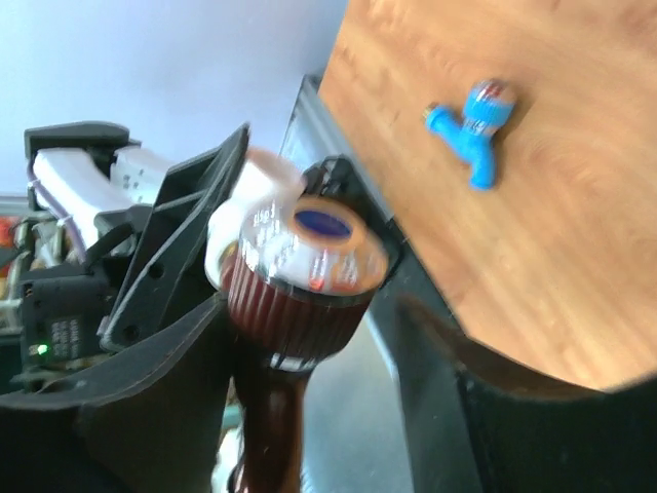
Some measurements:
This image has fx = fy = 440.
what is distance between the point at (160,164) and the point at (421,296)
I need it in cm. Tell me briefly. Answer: The Euclidean distance from the point at (160,164) to the point at (421,296) measures 35.0 centimeters.
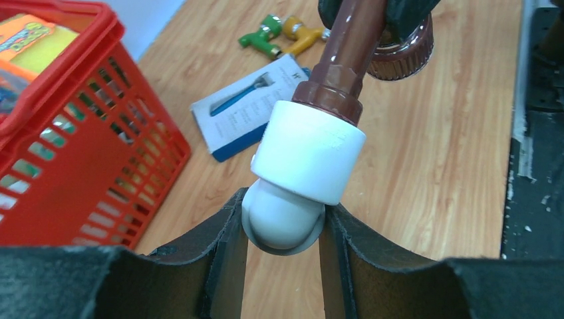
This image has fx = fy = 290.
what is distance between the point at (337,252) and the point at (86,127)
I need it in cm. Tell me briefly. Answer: The Euclidean distance from the point at (337,252) to the point at (86,127) measures 30.0 centimeters.
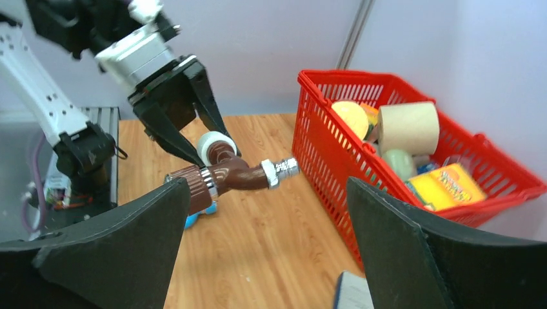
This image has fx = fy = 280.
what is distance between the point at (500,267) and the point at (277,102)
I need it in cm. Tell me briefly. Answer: The Euclidean distance from the point at (500,267) to the point at (277,102) measures 96.1 centimeters.
